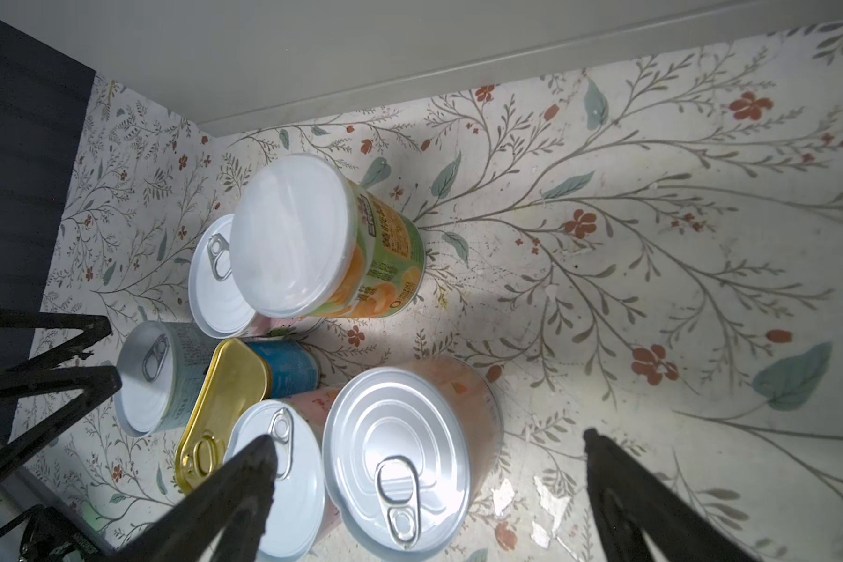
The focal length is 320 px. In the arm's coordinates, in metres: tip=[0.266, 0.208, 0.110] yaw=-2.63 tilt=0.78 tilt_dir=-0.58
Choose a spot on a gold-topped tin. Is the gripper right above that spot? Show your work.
Gold-topped tin: pixel (239, 377)
Going straight down, the gripper lands at: (472, 420)
Error right in the picture ≈ -0.157 m
Error up in the picture ≈ 0.010 m
Picture right, in the arm's axes = (cos(yaw), sin(yaw)) = (cos(-2.63), sin(-2.63)) = (-0.872, -0.490)
Picture up, in the arm's axes = (-sin(yaw), cos(yaw)) = (0.490, -0.872)
Move = error right · picture right + error up · picture up = -0.157 · (-0.872, -0.490) + 0.010 · (0.490, -0.872) = (0.142, 0.068) m
Goal = tip + move = (0.266, 0.208) + (0.142, 0.068) = (0.408, 0.276) m
Length of the move = √(0.142² + 0.068²) = 0.157 m
Lined up (within 0.02 m)? 0.157 ≥ 0.02, so no
